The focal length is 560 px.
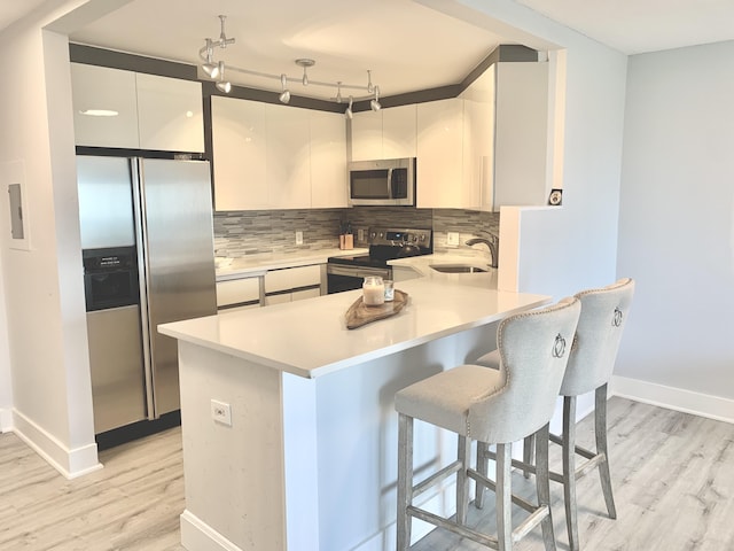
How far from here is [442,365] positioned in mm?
2551

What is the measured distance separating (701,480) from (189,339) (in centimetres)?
260

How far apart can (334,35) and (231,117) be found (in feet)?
4.62

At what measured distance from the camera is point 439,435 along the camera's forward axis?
2547 millimetres

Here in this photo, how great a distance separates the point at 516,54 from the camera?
10.2ft

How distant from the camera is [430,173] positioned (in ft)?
14.5

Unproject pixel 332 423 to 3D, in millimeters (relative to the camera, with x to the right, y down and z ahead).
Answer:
(-127, 535, 2039)

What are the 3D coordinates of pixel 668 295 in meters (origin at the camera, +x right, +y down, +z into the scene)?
(2.00, 0.13, 3.73)

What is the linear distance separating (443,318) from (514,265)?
2.52ft

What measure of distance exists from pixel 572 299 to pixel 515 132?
4.83 feet

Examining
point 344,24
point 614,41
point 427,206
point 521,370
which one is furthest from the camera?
point 427,206

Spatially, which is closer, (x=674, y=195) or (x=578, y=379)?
(x=578, y=379)

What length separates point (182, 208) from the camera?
11.2ft

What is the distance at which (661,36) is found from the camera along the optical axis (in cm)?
321

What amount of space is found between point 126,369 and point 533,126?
270cm

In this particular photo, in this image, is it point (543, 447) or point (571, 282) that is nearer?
point (543, 447)

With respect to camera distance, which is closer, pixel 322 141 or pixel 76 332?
pixel 76 332

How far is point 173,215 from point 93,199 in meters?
0.47

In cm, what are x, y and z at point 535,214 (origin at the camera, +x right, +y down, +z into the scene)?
(86, -32, 289)

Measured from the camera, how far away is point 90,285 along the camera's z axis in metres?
3.04

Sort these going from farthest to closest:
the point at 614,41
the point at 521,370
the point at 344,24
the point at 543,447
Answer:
the point at 614,41 → the point at 344,24 → the point at 543,447 → the point at 521,370

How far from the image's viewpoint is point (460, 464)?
2379 millimetres

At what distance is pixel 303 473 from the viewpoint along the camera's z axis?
186 centimetres
